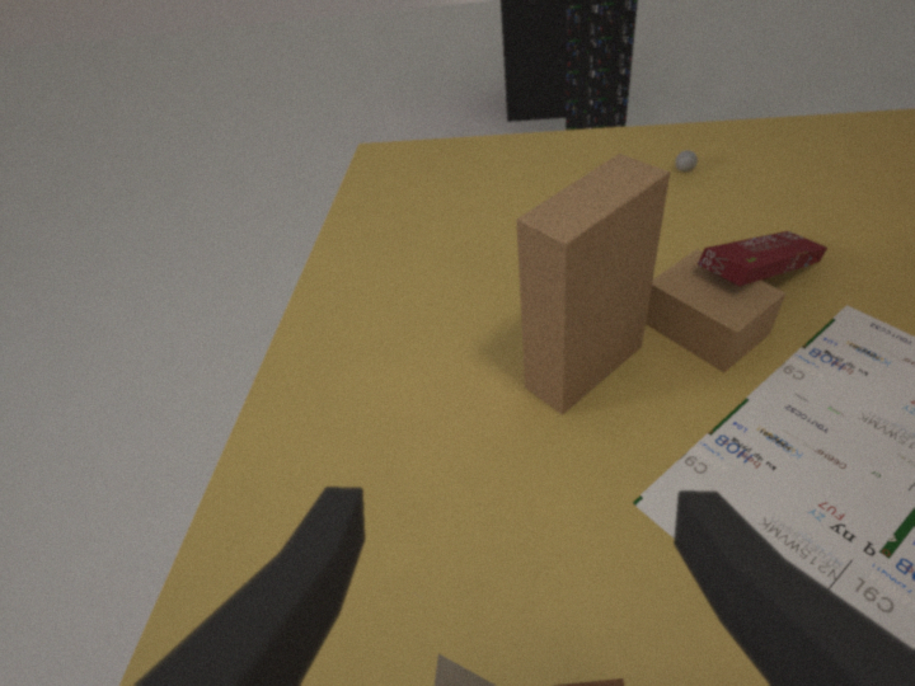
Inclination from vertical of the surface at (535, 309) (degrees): 0
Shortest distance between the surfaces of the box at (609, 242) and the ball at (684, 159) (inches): 11.1
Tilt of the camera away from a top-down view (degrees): 44
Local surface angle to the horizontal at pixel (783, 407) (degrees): 0
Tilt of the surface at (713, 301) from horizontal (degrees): 0
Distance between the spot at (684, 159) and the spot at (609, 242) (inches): 15.1
